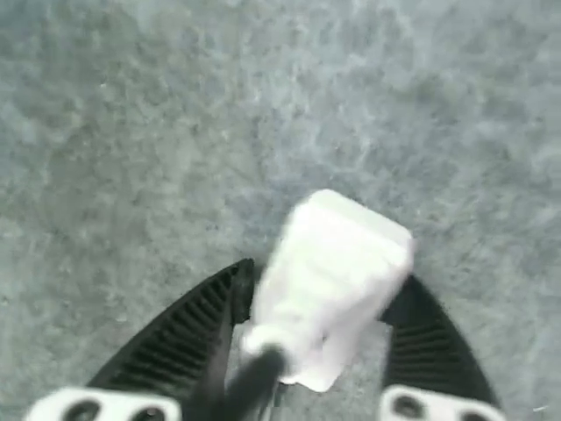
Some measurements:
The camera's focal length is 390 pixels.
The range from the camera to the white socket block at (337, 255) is 101 mm.
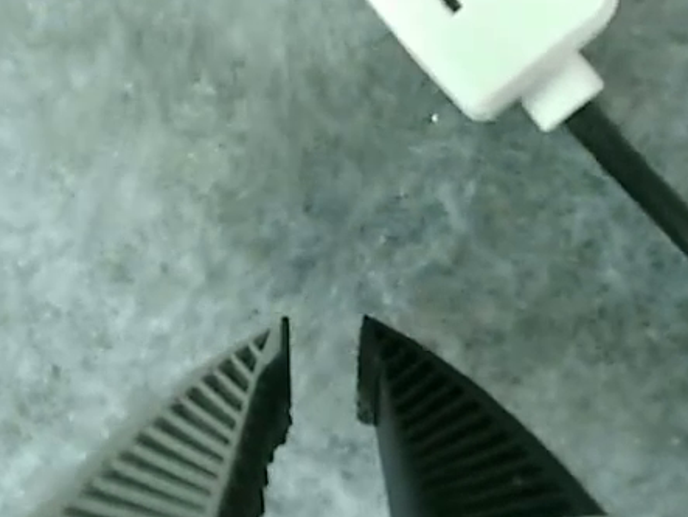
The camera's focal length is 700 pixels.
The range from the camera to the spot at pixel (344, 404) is 137 mm.
